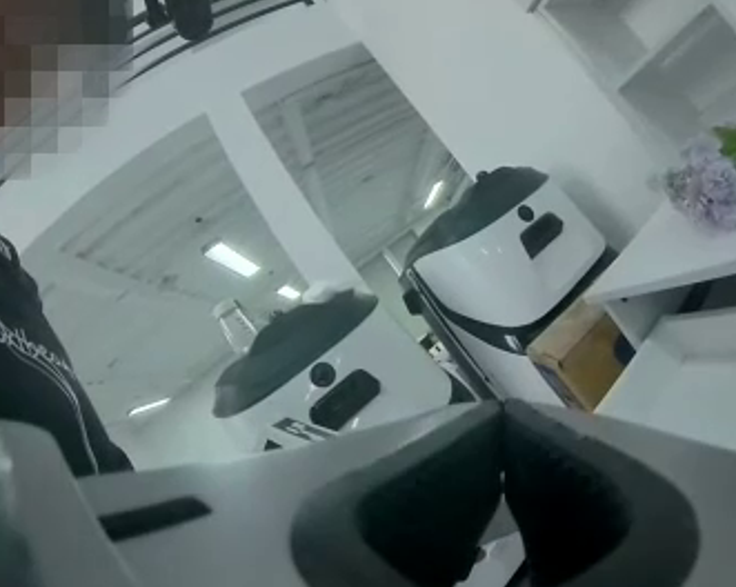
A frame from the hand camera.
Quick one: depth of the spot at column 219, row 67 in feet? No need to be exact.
about 6 feet
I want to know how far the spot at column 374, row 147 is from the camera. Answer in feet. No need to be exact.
about 12 feet
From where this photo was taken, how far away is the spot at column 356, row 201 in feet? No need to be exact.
about 14 feet
